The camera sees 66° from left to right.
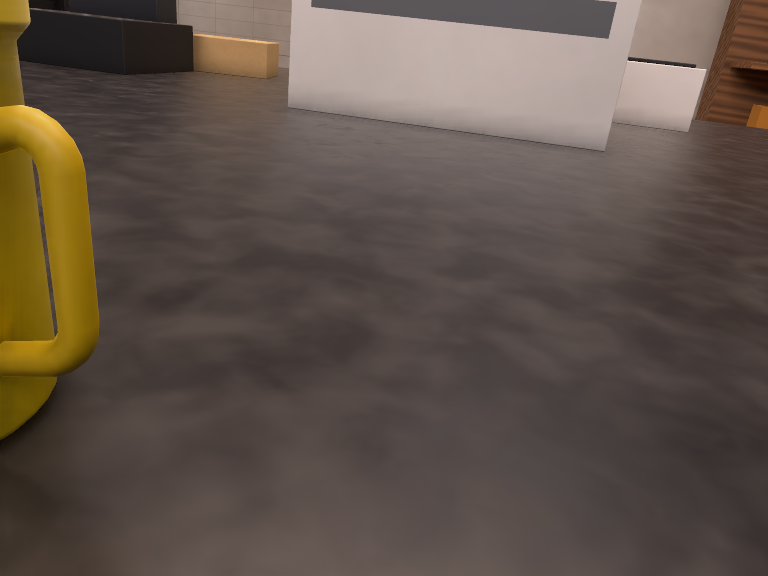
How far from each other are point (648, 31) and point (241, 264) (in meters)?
4.263

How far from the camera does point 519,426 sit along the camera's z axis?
0.686 feet

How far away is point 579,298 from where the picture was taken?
327mm

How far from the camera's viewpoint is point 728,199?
63.5cm

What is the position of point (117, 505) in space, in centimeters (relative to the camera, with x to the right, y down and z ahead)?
(-7.1, 5.8, 15.7)

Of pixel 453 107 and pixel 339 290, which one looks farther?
pixel 453 107

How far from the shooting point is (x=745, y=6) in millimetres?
3118

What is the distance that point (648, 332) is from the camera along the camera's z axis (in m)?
0.295

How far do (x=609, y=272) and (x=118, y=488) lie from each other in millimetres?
309

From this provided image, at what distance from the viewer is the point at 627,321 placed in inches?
11.99

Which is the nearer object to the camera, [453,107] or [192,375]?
[192,375]

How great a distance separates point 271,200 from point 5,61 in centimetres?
29.2

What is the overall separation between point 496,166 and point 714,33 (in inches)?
154.96

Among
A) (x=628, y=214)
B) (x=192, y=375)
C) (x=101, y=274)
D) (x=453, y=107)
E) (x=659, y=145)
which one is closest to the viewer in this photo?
(x=192, y=375)

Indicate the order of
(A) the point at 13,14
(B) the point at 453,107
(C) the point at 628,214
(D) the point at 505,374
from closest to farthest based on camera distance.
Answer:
(A) the point at 13,14 → (D) the point at 505,374 → (C) the point at 628,214 → (B) the point at 453,107

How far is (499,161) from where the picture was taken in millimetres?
703

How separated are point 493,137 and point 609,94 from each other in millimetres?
171

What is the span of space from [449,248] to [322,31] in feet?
2.129

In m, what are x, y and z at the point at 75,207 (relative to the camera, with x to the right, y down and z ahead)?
(-0.073, -0.019, 0.138)

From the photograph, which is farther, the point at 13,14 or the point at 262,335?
the point at 262,335

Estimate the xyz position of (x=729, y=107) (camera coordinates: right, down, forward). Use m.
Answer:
(1.939, -1.013, 3.302)

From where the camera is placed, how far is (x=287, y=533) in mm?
154

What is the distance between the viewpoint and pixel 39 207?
0.373m
